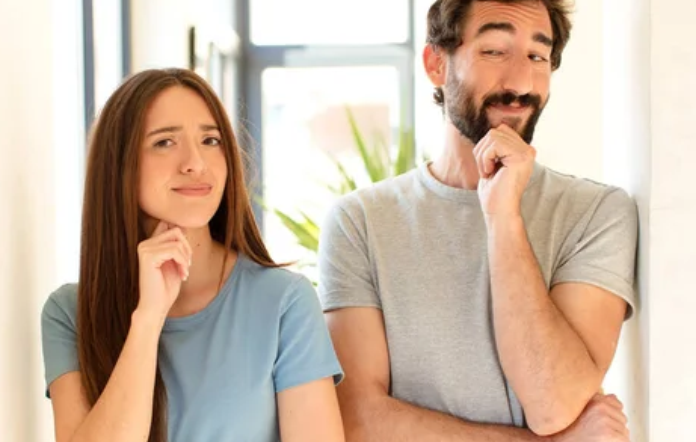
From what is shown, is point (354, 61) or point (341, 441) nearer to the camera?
point (341, 441)

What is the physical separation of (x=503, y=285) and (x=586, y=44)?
2.87m

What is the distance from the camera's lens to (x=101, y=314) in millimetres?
1661

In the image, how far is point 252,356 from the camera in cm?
165

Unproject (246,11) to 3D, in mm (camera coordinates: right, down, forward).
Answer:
(-590, -1225, 6244)

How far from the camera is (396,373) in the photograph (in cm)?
179

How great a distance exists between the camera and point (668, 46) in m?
1.74

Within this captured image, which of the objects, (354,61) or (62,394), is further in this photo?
(354,61)

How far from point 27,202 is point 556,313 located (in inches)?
34.2

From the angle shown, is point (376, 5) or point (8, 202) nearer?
point (8, 202)

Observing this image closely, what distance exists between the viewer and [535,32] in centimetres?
184

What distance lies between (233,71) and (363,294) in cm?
449

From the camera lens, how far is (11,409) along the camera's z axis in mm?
1630

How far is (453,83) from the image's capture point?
189 cm

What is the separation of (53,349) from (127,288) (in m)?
0.15

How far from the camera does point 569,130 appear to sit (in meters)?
4.39

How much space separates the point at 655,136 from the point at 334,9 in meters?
4.63

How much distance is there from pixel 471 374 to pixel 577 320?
193 millimetres

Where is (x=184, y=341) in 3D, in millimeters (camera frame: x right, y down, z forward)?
(-254, 188, 1668)

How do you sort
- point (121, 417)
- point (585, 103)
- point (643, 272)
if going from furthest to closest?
point (585, 103) → point (643, 272) → point (121, 417)

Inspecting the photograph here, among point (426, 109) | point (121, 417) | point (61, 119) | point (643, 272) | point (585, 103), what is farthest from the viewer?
point (426, 109)

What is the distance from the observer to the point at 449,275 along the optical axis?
1831 millimetres

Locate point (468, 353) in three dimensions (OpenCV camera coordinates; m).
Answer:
(0.20, 0.22, 1.78)
